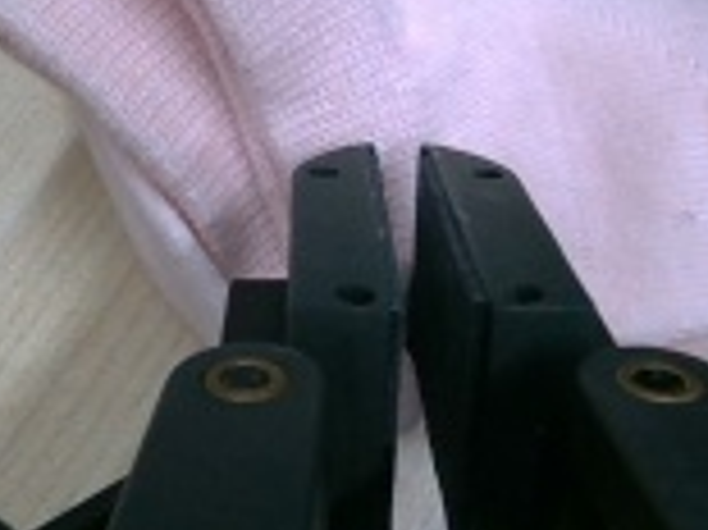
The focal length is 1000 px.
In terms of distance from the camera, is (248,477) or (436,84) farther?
(436,84)

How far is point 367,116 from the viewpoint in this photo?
10.0cm

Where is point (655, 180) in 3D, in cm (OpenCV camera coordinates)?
(3.1, -0.9, 10.3)

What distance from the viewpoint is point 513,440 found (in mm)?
76

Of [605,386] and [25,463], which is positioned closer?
[605,386]

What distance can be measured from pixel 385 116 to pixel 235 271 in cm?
2.2

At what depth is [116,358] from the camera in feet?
0.39

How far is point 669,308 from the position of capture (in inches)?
4.02

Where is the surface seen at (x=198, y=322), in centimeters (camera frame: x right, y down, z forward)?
(-1.8, 0.7, 11.7)

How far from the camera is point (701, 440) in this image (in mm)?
63

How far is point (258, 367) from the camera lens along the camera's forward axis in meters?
0.07

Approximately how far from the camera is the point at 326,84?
0.10 meters

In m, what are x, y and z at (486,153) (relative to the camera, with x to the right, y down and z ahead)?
(0.014, -0.012, 0.104)

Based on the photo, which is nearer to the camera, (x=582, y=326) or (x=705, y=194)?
(x=582, y=326)

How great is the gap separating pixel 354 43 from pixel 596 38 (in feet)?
0.09

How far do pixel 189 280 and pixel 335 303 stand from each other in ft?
0.10

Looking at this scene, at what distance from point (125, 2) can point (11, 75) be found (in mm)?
35

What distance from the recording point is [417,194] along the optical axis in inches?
3.79

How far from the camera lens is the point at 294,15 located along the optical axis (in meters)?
0.10

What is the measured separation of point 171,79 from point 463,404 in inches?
1.72
